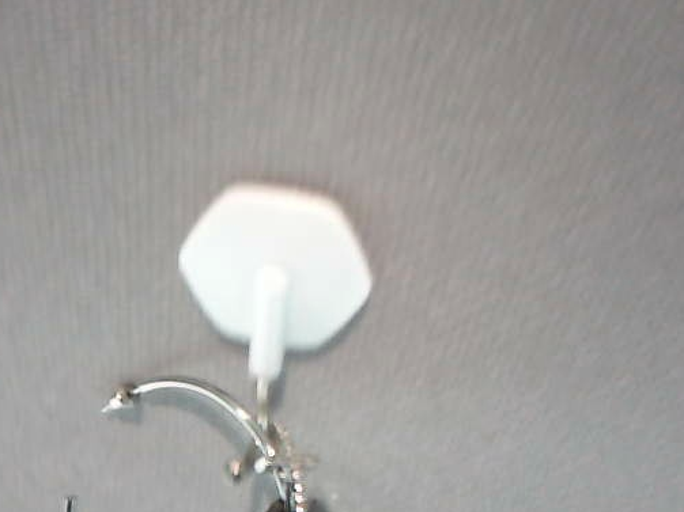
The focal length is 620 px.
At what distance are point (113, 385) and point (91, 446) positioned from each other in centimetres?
2.0

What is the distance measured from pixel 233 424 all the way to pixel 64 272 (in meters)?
0.044

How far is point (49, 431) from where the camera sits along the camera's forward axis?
0.134 m

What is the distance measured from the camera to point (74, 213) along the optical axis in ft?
0.350

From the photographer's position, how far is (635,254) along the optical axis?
3.85 inches

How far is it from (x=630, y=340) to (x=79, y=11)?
0.101 metres

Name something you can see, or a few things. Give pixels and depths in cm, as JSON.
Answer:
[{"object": "earring", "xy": [204, 389], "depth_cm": 12.0}]

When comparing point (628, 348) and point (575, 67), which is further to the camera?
point (628, 348)

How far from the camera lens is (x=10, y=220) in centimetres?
10.9

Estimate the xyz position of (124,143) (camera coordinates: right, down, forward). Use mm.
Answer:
(-34, -18, 99)

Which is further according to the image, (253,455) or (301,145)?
(253,455)

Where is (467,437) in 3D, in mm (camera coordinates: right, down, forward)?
(25, 36, 121)

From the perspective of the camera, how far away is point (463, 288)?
0.104 m

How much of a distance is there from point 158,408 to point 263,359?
0.030 meters

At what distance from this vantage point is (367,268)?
104 mm

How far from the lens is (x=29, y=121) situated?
0.327 feet

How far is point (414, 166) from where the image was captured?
9.5 cm
